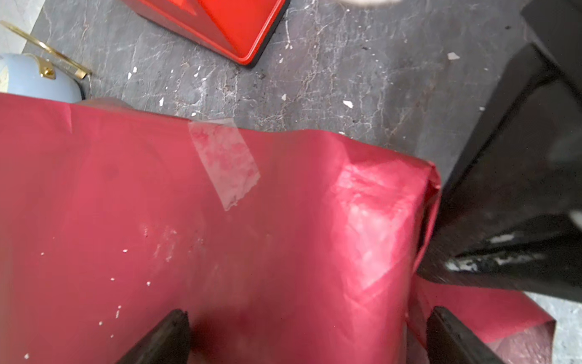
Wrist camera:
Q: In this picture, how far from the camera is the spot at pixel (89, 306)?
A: Approximately 0.118 m.
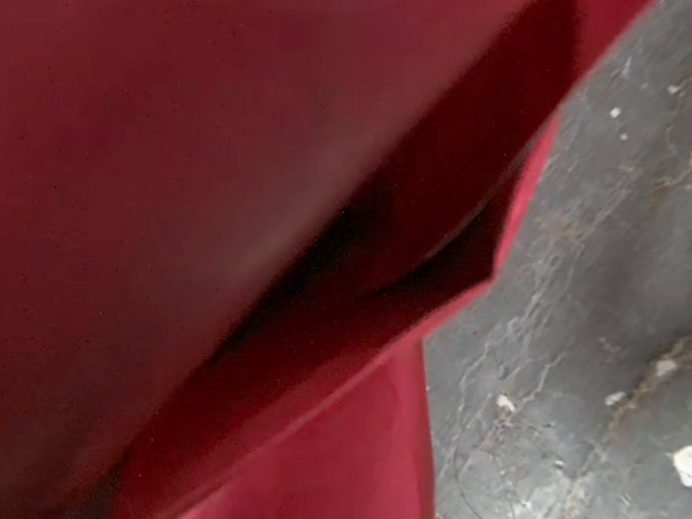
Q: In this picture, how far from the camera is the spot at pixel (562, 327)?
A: Approximately 0.118 m.
